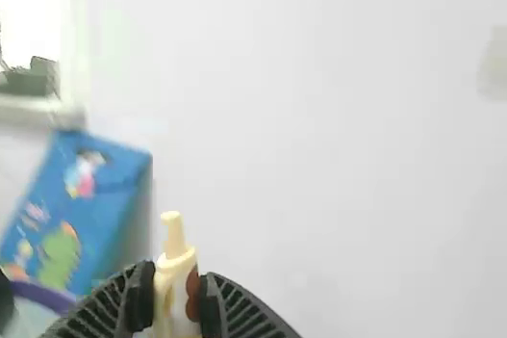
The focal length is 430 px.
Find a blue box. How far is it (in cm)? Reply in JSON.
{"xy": [80, 223], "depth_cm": 63.1}
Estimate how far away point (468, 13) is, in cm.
40.2
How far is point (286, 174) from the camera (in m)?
0.530
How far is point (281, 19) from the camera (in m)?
0.496
